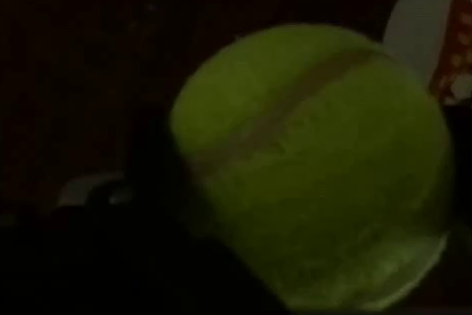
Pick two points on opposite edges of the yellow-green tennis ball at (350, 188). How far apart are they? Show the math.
Real size ≈ 5.8 cm
Opposite edges: (208, 60), (433, 264)
Size in pixels = √((433 − 208)² + (264 − 60)²) = 304 px
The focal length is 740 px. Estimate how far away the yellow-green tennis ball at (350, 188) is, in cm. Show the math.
Depth = focal length × real size / size in pixels = 740 × 5.8 / 304 = 14.1 cm
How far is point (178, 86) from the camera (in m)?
0.42
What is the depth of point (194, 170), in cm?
14.1
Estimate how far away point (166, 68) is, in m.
0.41
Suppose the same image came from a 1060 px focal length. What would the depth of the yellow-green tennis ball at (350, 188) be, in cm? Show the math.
Depth = focal length × real size / size in pixels = 1060 × 5.8 / 304 = 20.2 cm
